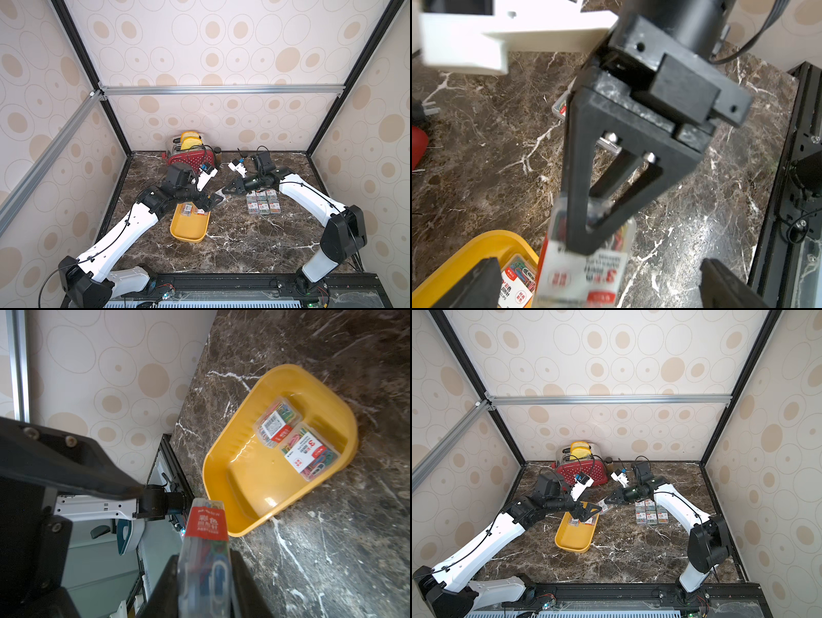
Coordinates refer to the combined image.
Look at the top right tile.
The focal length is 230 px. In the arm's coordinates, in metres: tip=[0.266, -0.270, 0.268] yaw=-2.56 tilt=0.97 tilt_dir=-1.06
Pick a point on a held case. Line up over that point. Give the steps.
Held case: pixel (579, 282)
Spot straight below the gripper: (592, 269)
Offset right in the image ≈ -0.007 m
Offset up in the image ≈ -0.006 m
Image right, in the arm's axes = (cos(yaw), sin(yaw)) = (cos(-2.56), sin(-2.56)) = (-0.836, -0.549)
Image up, in the arm's axes = (-sin(yaw), cos(yaw)) = (0.549, -0.836)
Move = offset right * image right + offset up * image up = -0.007 * (-0.836, -0.549) + (-0.006) * (0.549, -0.836) = (0.003, 0.009) m
Target = tip + move = (0.266, -0.270) + (0.003, 0.009) = (0.269, -0.261) m
Length of the move = sqrt(0.003^2 + 0.009^2) = 0.009 m
Already lined up (within 0.02 m)? 0.009 < 0.02, so yes
